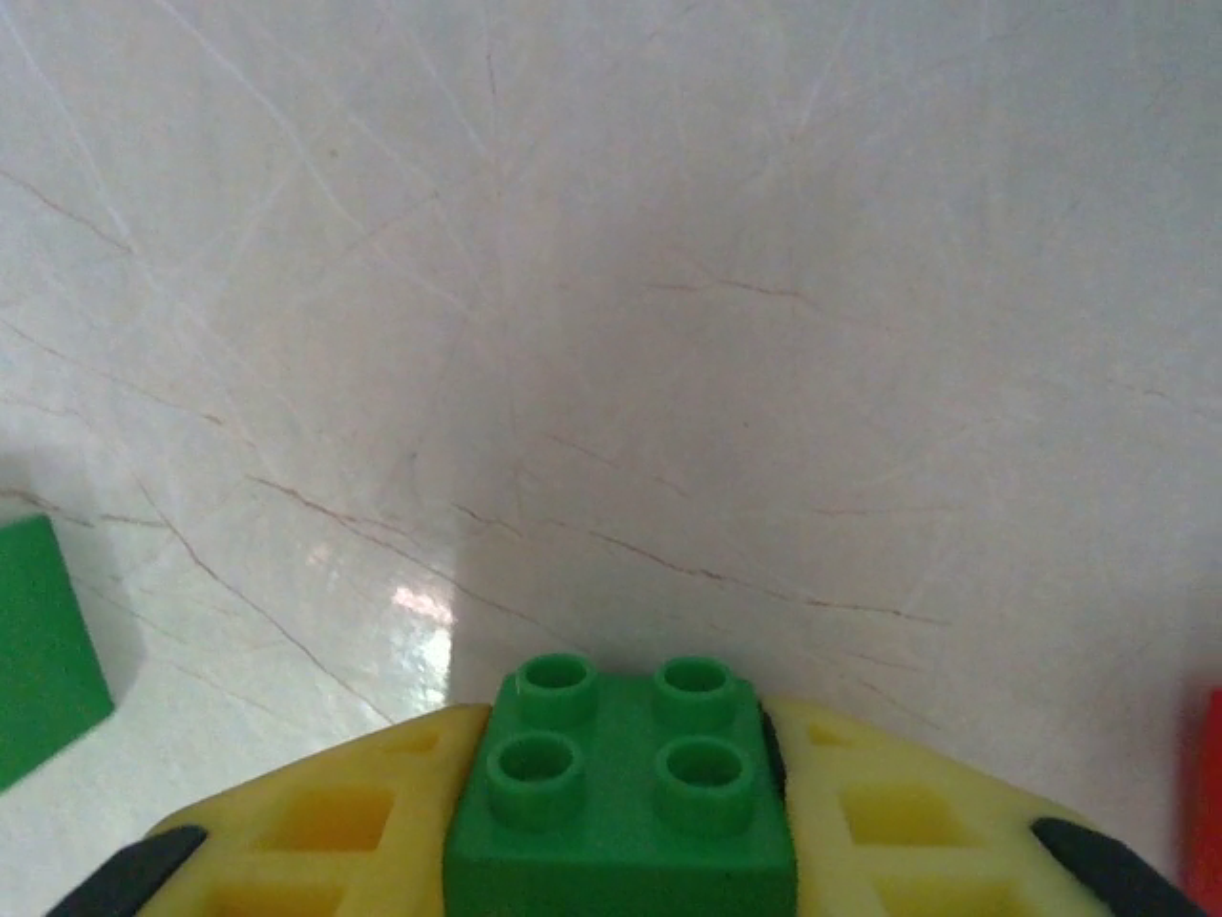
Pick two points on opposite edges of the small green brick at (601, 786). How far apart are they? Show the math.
Actual size ≈ 2.9 cm
Endpoints: (466, 786), (774, 786)
Apparent size = 774 − 466 = 308 px
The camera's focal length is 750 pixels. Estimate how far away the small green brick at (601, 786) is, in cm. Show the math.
Depth = focal length × actual size ÷ apparent size = 750 × 2.9 ÷ 308 = 7.1 cm
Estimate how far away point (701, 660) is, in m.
0.087
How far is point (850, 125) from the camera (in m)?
0.079
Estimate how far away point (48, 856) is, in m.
0.118
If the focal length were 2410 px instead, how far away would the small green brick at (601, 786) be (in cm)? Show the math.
Depth = focal length × actual size ÷ apparent size = 2410 × 2.9 ÷ 308 = 22.7 cm
